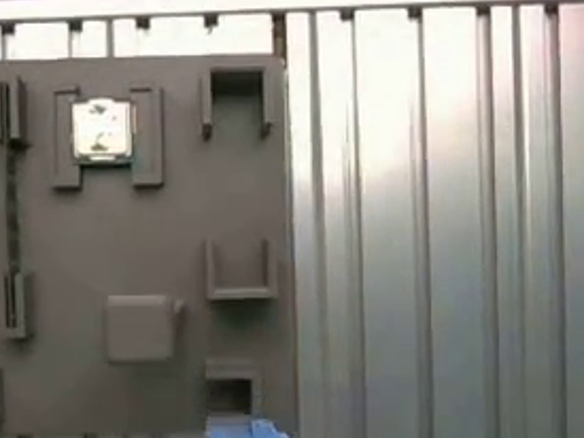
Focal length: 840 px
Is the grey plate at (107,243) in excess of 72 cm from the lens? Yes or no?
no
From where this photo was taken, how far away is the spot at (444,139)?
approx. 51.0 cm
camera to the spot at (563,260) distance pls
approx. 51.1 cm
